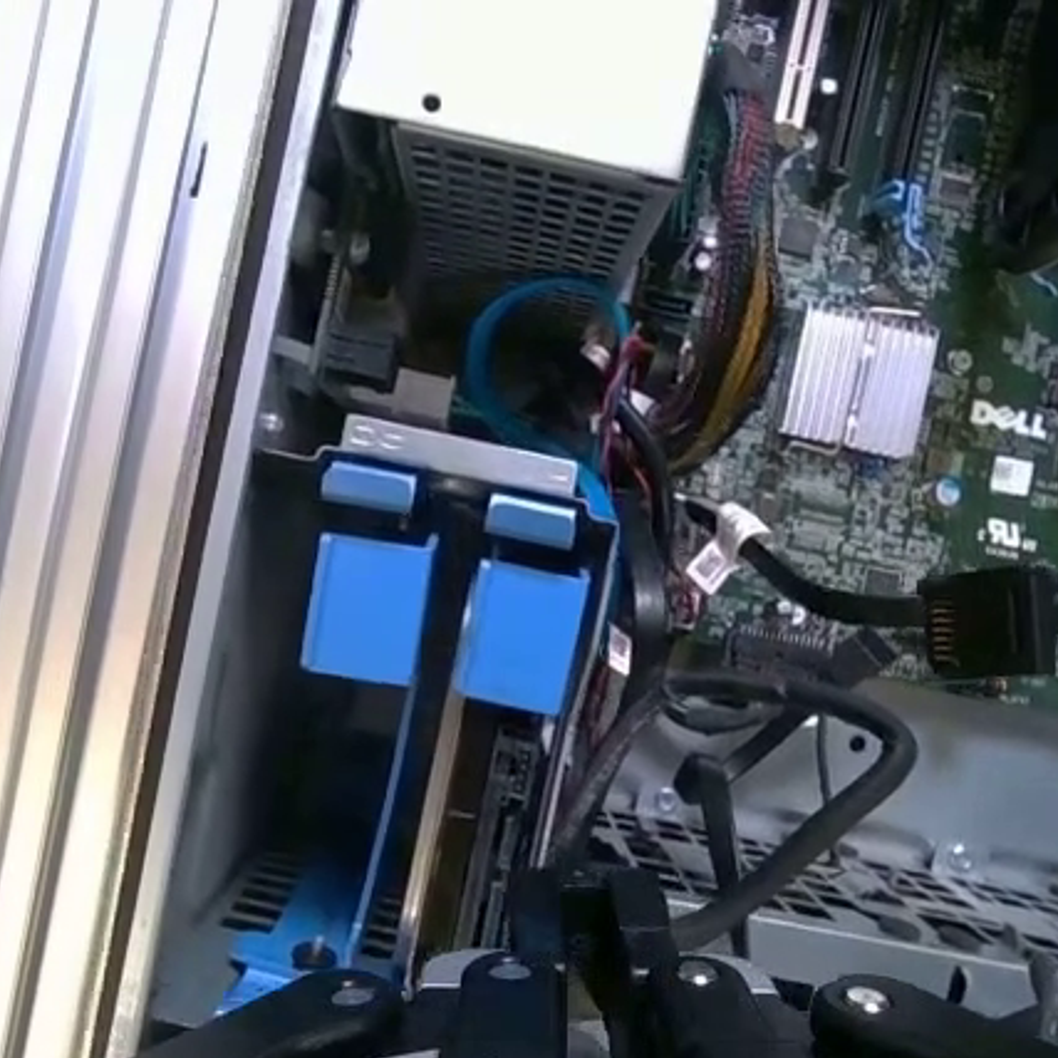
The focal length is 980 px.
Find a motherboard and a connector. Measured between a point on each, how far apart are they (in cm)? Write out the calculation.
Motherboard: at (1054, 457), depth ≈ 32.0 cm
Connector: at (987, 618), depth ≈ 12.1 cm
Gap in the image plane ≈ 13.1 cm
Depth gap = 32.0 - 12.1 = 19.9 cm
Total distance = √(gap in the image plane² + depth gap²) = √(13.1² + 19.9²) = 23.8 cm
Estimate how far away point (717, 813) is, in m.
0.250
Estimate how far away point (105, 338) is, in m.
0.331
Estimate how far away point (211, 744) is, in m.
0.201
